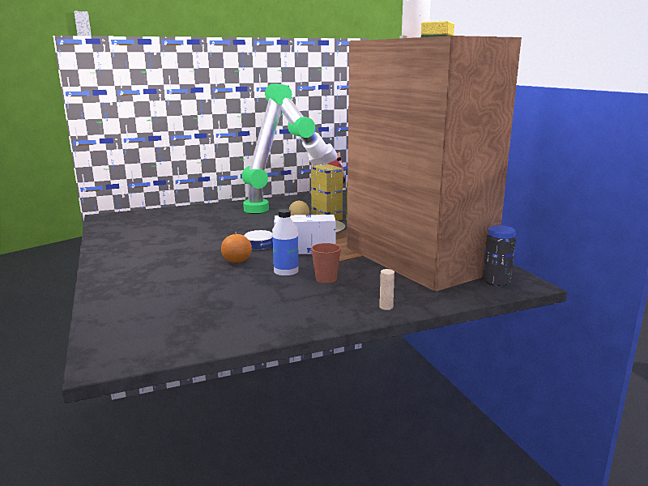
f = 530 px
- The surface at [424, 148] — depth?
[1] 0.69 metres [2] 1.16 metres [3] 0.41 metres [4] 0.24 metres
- [2] 1.16 metres
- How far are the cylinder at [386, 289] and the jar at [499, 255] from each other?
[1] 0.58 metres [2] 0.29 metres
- [2] 0.29 metres
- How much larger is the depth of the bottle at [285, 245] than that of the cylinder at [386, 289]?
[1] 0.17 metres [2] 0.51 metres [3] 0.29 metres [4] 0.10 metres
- [1] 0.17 metres
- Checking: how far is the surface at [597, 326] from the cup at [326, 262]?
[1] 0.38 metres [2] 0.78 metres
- [2] 0.78 metres
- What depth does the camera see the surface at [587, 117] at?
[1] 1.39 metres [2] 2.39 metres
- [1] 1.39 metres
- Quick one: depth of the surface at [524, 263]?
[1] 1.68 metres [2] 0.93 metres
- [1] 1.68 metres
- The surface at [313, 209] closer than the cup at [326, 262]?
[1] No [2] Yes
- [1] No
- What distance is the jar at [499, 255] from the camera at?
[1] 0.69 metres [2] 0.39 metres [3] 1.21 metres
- [3] 1.21 metres
